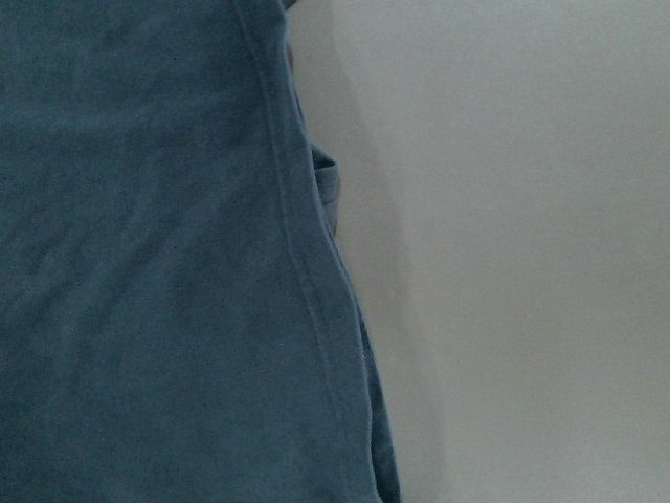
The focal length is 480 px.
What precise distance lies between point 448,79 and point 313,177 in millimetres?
70

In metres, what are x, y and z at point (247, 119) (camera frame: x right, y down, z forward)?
(-0.040, -0.058, 0.217)

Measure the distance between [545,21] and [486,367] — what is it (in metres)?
0.143

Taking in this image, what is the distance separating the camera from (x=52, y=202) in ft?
0.798

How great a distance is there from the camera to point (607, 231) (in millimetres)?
192

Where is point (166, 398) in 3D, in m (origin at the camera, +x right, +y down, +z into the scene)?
(-0.082, 0.072, 0.235)

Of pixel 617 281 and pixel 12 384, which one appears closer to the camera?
pixel 617 281

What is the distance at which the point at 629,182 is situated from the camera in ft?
0.619

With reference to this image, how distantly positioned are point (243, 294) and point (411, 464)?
0.351 ft

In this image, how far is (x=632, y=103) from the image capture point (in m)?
0.187

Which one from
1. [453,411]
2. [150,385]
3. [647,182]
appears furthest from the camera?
[150,385]

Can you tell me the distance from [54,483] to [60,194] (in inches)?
6.01

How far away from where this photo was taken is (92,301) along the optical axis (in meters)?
0.241

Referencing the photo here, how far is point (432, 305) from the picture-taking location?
0.686ft

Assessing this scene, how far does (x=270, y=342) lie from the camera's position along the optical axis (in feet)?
0.723

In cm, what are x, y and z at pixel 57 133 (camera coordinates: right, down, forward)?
(-13.9, -5.8, 24.0)

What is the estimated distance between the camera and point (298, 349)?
21.7 cm

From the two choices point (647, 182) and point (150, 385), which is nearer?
point (647, 182)

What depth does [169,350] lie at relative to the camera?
23.3cm

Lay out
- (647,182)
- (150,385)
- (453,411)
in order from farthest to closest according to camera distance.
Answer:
(150,385)
(453,411)
(647,182)

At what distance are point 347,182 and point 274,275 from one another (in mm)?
52

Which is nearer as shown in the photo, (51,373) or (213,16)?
(213,16)

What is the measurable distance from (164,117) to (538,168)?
167 mm
